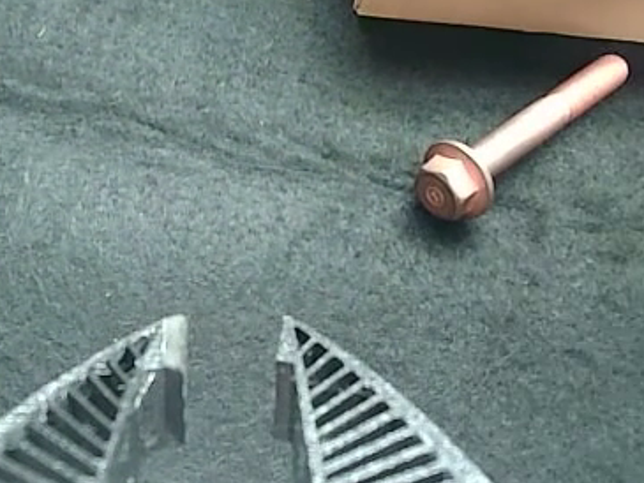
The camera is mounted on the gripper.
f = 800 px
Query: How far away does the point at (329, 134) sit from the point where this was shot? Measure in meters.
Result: around 0.207 meters
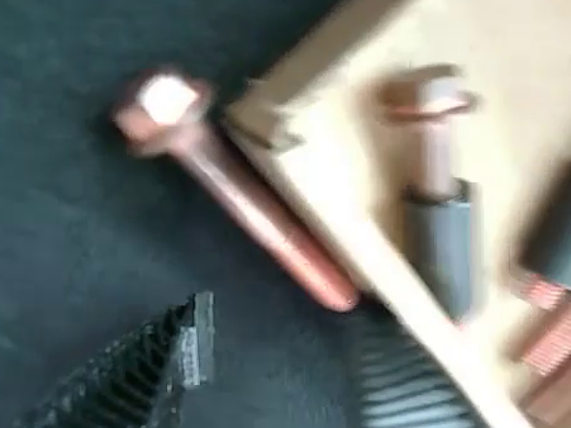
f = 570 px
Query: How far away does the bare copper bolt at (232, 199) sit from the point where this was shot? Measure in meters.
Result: around 0.125 meters
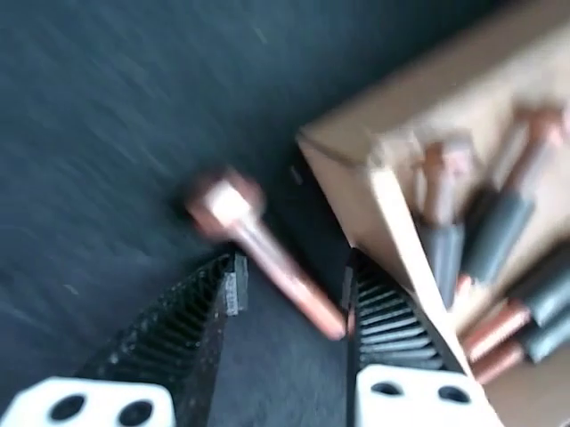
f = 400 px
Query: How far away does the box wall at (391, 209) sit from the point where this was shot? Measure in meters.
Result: around 0.099 meters
